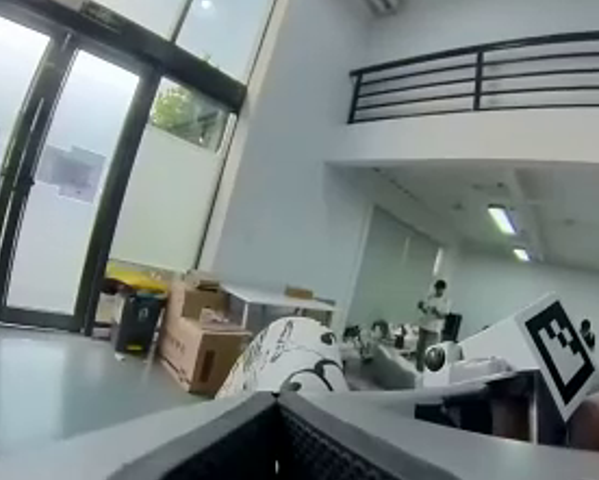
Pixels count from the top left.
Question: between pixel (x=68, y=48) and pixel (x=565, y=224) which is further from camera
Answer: pixel (x=565, y=224)

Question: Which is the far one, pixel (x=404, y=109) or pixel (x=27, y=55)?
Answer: pixel (x=404, y=109)

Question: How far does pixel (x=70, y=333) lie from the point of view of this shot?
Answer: 2.2 m

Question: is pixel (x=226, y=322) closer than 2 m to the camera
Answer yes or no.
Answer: no

